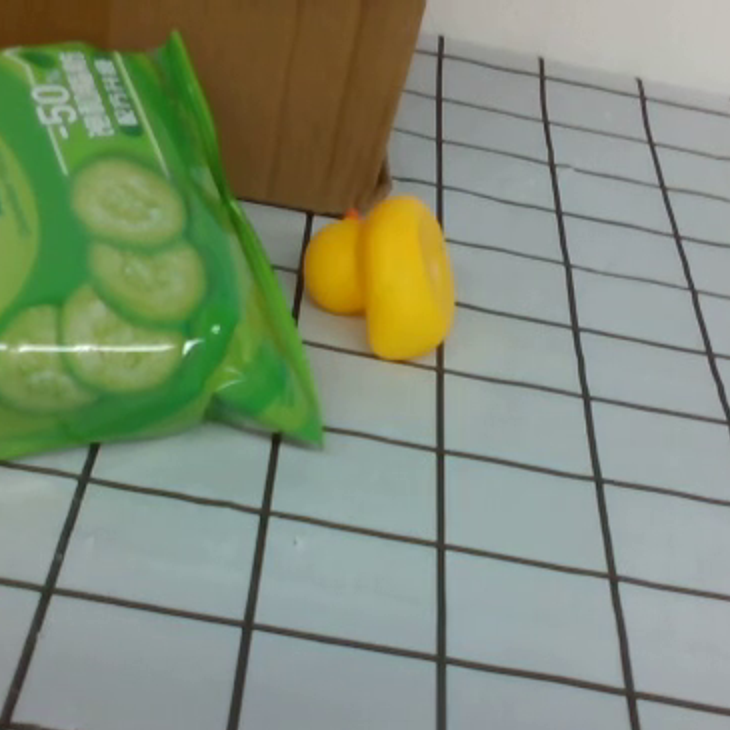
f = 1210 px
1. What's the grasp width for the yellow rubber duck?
0.04 m
